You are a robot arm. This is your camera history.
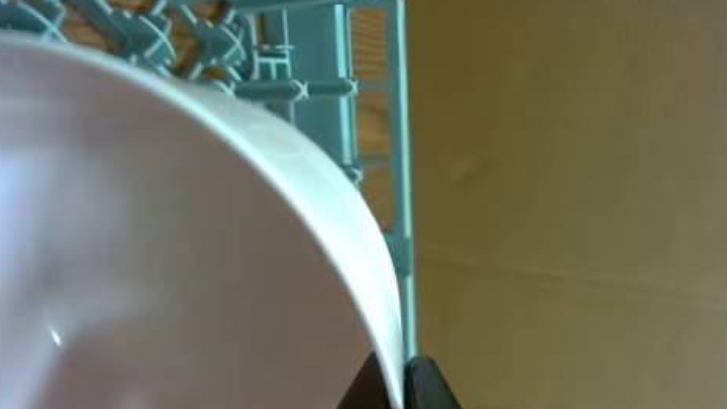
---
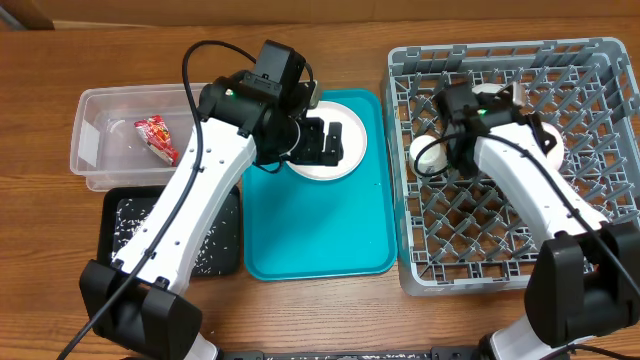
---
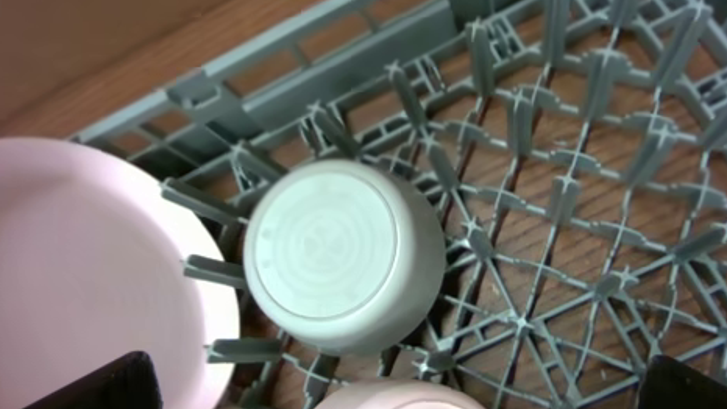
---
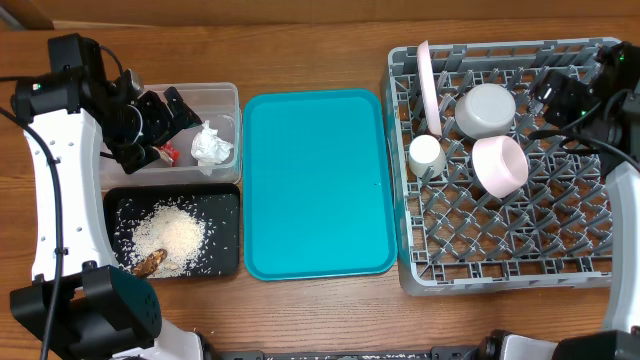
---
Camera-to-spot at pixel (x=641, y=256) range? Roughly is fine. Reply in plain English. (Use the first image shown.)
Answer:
Roughly 48 cm.
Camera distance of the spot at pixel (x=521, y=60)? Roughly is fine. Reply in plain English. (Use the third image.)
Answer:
Roughly 35 cm.
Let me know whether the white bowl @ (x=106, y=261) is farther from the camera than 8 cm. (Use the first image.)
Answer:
Yes
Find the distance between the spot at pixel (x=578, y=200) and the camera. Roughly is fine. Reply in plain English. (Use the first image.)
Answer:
The camera is 49 cm from the spot at pixel (x=578, y=200).
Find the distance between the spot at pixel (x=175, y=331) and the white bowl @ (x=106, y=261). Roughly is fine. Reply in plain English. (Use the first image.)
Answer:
Somewhere around 3 cm.
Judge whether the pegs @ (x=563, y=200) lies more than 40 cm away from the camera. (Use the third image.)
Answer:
No
